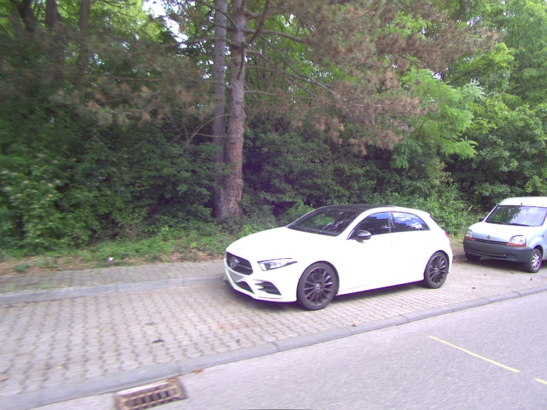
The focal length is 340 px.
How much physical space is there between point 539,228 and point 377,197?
4.73 meters

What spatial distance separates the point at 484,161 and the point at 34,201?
15.7 m

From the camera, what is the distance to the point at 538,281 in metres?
6.66

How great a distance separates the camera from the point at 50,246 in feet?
21.9

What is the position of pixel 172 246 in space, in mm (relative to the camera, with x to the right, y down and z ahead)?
(-2181, 862, 7303)

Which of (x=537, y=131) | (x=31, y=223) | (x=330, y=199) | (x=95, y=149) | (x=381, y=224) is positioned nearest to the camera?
(x=381, y=224)

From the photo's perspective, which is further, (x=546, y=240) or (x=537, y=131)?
(x=537, y=131)

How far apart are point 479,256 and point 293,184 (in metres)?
5.67

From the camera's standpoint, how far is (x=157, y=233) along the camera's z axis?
23.9 feet

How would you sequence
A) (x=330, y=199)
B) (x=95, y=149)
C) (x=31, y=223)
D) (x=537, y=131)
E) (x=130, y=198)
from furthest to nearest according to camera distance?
(x=537, y=131) > (x=330, y=199) > (x=130, y=198) > (x=95, y=149) > (x=31, y=223)

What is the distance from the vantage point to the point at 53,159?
672 cm

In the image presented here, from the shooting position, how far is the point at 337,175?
11.6 m

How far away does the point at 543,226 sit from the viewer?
810cm

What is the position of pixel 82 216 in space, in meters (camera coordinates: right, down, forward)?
(-4.03, 0.24, 7.19)

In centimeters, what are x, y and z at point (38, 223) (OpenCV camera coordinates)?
(-442, 33, 641)

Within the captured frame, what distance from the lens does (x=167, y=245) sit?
714cm

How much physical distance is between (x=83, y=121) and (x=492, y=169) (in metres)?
14.1

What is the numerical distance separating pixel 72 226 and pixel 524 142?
15.0 meters

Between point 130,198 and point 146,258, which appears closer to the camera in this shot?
point 146,258

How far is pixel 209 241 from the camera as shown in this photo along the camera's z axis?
7823 mm

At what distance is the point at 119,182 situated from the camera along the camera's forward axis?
7.59 metres

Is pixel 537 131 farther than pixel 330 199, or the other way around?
pixel 537 131

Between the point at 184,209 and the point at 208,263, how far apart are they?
2.63m
